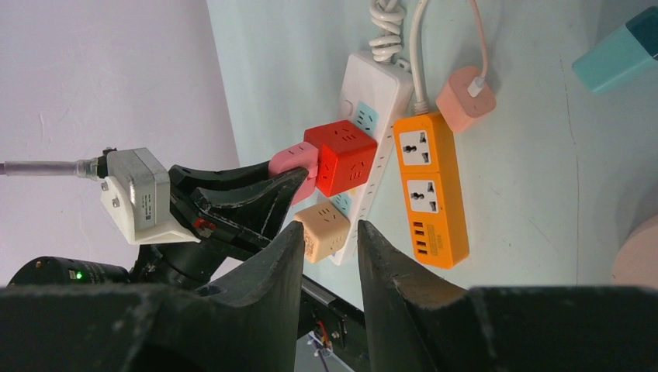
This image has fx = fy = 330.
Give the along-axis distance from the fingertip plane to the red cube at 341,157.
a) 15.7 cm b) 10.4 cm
a
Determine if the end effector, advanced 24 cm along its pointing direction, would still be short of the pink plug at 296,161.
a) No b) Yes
a
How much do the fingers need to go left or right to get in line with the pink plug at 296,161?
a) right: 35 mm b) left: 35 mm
b
